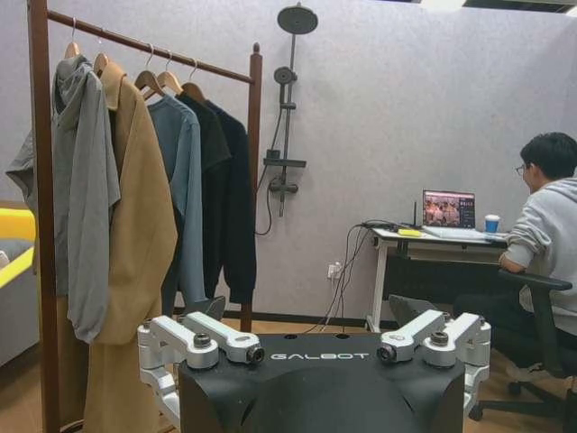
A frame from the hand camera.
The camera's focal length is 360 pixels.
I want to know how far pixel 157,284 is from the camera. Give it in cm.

90.6 cm

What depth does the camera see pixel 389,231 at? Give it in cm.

201.1 cm

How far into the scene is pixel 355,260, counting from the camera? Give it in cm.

236.2 cm

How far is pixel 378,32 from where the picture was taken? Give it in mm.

2192 mm

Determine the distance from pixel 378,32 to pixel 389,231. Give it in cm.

124.9 cm

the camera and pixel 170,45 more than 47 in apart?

yes

